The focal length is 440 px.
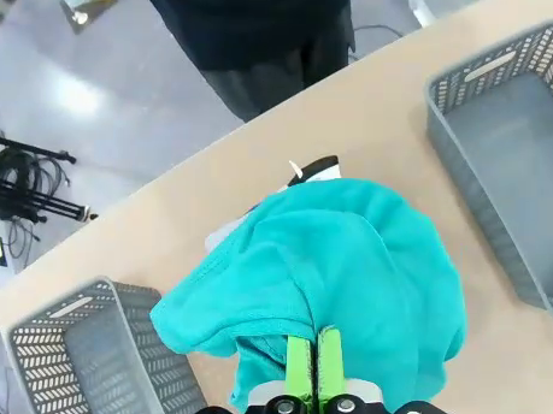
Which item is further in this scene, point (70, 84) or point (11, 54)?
point (11, 54)

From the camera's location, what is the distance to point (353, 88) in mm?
602

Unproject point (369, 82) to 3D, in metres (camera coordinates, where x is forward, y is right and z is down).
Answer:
(0.598, 0.131, -0.179)

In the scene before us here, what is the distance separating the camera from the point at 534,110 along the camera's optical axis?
20.74 inches

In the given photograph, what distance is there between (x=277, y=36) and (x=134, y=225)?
377mm

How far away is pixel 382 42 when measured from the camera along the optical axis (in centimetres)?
154.4

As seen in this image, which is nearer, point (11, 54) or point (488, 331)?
point (488, 331)

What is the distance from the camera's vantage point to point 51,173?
178.6 cm

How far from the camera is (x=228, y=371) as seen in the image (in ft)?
1.870

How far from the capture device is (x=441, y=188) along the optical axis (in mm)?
547

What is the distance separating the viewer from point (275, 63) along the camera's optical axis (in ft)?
2.475

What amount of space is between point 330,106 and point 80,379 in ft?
1.894

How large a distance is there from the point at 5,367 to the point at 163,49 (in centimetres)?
163.4

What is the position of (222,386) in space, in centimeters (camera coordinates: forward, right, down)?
(56.8, -7.8, 24.9)

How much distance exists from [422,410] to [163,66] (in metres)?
1.842

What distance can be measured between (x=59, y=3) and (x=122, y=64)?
75.8 centimetres

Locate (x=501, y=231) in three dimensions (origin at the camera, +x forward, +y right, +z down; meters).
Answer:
(0.430, 0.244, 0.026)

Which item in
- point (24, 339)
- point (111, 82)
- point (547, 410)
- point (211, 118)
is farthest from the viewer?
point (111, 82)

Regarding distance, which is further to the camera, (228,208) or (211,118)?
(211,118)

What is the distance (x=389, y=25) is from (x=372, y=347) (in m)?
1.636

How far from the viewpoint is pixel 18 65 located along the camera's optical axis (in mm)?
2010

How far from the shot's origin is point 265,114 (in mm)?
625

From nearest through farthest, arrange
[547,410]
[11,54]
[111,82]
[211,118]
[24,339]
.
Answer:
1. [547,410]
2. [24,339]
3. [211,118]
4. [111,82]
5. [11,54]
